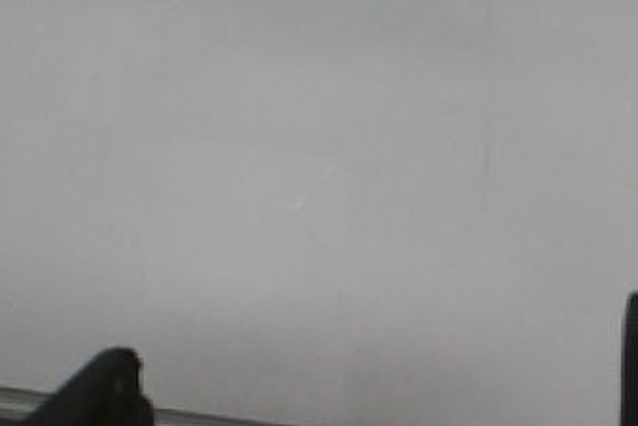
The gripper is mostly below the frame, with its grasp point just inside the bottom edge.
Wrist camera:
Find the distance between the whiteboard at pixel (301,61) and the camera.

33.2 cm

